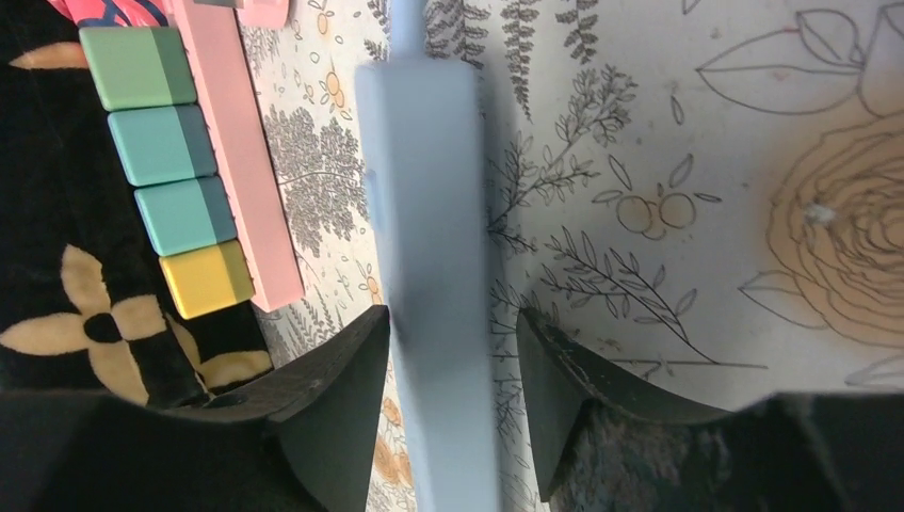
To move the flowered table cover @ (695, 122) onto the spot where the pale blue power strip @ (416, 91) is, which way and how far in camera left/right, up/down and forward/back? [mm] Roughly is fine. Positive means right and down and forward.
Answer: [-60, -15, 23]
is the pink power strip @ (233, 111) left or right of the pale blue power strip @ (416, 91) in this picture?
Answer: left
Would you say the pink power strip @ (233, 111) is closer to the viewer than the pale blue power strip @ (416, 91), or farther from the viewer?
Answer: farther
